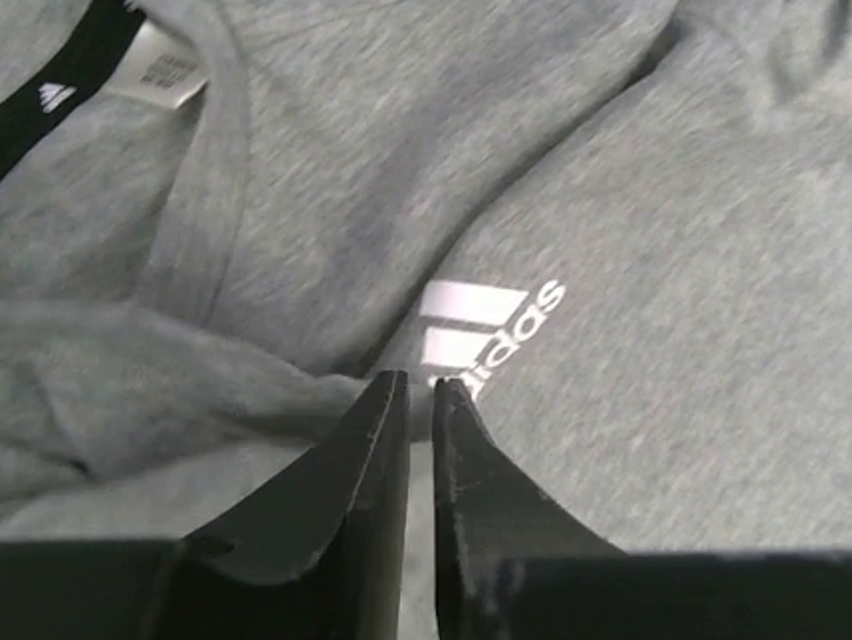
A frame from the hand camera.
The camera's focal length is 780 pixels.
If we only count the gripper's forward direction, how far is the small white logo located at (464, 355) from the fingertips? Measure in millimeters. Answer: Roughly 37 mm.
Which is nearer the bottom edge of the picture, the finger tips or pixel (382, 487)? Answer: Pixel (382, 487).
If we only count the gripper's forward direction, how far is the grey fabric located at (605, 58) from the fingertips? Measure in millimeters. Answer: Roughly 85 mm.
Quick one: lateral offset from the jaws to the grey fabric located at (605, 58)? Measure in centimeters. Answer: 4.4 cm to the right.
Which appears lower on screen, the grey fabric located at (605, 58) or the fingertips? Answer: The fingertips.
